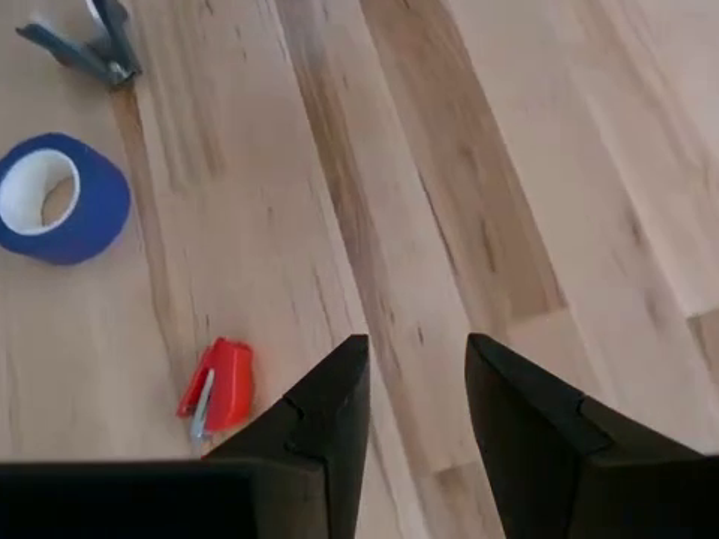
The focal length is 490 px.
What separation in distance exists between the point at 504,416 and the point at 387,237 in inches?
6.16

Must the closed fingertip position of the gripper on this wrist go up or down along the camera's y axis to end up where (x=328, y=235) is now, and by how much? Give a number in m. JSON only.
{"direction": "up", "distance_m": 0.035}

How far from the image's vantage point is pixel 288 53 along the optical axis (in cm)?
26.3

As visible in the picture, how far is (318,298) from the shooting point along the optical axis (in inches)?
9.05

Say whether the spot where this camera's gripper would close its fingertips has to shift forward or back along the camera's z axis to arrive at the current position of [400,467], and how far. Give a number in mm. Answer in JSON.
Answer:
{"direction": "forward", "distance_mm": 99}

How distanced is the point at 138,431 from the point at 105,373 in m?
0.034

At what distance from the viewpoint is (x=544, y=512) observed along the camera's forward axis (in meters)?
0.067

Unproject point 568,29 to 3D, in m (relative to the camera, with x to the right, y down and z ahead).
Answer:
(0.106, -0.122, 0.240)

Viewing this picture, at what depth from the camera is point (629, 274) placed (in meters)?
0.210

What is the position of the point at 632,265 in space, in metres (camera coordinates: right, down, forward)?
(0.122, -0.002, 0.210)

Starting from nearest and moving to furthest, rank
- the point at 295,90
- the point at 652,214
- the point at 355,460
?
the point at 355,460 < the point at 652,214 < the point at 295,90

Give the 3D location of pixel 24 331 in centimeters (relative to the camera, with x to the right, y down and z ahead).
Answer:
(-17.0, 3.2, 25.0)

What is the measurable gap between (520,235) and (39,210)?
24.7 centimetres

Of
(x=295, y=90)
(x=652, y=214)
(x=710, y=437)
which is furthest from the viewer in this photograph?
(x=295, y=90)

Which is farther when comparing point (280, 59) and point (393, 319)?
point (280, 59)

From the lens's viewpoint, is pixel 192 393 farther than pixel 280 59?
No

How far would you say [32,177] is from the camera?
25.1 cm

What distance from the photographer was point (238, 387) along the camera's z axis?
21.3cm

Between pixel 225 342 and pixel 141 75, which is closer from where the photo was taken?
pixel 225 342

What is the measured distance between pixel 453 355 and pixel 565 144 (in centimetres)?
11.4

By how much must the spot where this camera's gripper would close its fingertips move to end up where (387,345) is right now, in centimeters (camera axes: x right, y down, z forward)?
(-0.2, 1.6, 11.1)

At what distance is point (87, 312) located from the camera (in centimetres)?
24.7

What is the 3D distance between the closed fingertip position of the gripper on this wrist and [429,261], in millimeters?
120

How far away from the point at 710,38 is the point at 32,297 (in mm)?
364

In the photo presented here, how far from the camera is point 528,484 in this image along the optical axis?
7.3cm

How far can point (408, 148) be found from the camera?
0.240m

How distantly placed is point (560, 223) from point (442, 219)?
0.054 metres
